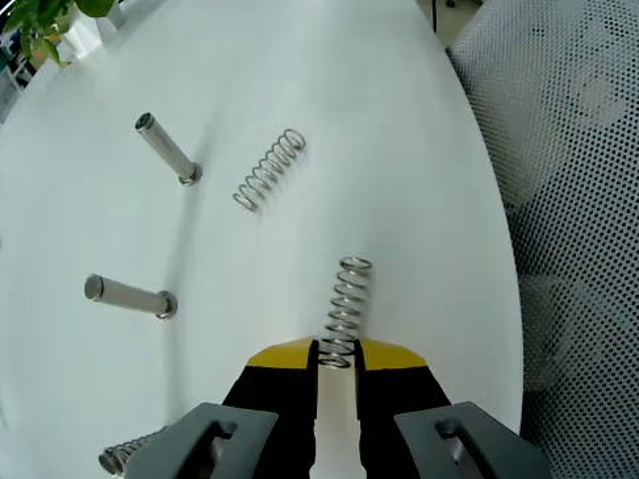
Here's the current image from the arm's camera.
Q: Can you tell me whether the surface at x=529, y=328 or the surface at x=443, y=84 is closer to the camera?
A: The surface at x=529, y=328
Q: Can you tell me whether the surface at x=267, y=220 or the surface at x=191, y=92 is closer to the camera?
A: The surface at x=267, y=220
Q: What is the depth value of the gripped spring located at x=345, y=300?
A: ~133 millimeters
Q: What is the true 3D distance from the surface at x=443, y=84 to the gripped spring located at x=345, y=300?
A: ~172 millimeters
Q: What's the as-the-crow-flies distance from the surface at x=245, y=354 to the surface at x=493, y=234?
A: ~148 millimeters
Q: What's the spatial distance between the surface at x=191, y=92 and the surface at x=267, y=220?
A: ~148 millimeters
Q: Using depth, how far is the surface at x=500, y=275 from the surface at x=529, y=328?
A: ~59 millimeters
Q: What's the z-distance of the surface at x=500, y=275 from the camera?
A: ~128 millimeters
